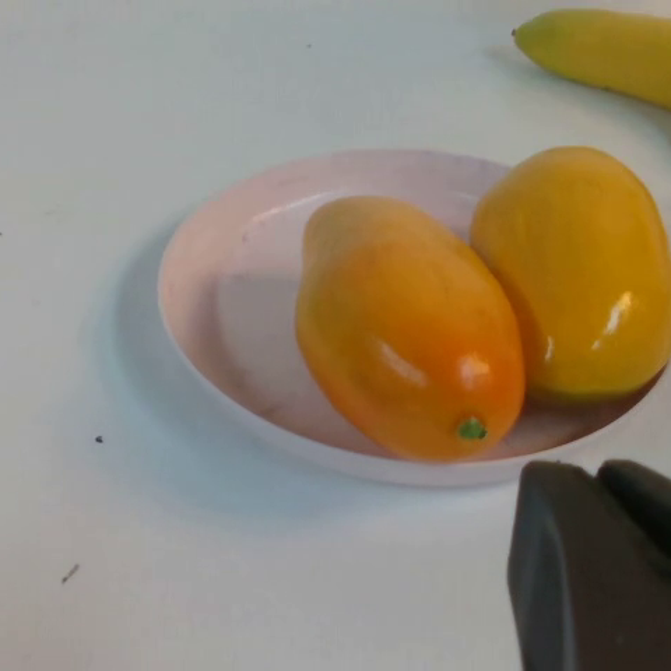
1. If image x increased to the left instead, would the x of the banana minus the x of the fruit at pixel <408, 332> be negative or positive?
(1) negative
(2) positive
(1)
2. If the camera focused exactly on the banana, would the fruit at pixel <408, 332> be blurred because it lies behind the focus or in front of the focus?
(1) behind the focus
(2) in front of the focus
(2)
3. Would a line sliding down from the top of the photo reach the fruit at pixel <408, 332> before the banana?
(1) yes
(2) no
(2)
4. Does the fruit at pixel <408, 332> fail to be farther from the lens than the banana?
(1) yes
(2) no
(1)
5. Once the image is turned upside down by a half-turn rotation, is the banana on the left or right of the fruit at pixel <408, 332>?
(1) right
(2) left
(2)
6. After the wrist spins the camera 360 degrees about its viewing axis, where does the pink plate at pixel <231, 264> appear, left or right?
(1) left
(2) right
(1)
